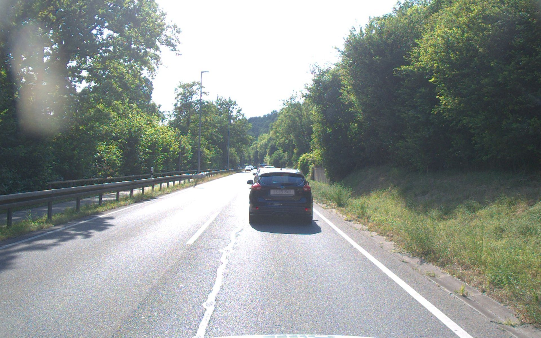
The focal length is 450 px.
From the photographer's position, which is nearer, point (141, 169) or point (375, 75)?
point (375, 75)

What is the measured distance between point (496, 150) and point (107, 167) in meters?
19.9

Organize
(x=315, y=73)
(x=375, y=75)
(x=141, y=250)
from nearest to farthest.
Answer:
(x=141, y=250) → (x=375, y=75) → (x=315, y=73)

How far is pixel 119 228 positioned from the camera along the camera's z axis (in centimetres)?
1103

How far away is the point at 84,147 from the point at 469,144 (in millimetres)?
18697

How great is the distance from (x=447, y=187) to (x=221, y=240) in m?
7.88

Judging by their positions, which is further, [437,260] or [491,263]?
[437,260]

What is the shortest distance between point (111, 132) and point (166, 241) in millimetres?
19485

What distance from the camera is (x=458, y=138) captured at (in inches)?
597

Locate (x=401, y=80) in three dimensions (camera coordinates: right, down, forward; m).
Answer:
(5.12, -3.31, 18.46)

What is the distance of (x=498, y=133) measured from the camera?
495 inches

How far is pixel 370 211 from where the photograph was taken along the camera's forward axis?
13.9m

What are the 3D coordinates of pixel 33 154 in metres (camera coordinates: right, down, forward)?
(-9.57, -0.44, 18.01)

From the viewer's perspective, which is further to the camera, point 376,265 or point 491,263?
point 376,265

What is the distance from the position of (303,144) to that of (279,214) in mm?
54829

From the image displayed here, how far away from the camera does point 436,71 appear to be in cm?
1431

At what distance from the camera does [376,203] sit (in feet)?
52.5

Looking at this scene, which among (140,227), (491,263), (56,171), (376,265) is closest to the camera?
(491,263)

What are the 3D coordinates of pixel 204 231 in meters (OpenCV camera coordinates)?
(-1.64, 1.45, 10.49)

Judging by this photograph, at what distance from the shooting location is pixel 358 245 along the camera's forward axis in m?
9.05

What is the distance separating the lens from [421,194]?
49.4 ft

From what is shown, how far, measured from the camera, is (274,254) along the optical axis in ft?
26.0

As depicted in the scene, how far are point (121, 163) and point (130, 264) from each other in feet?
71.1
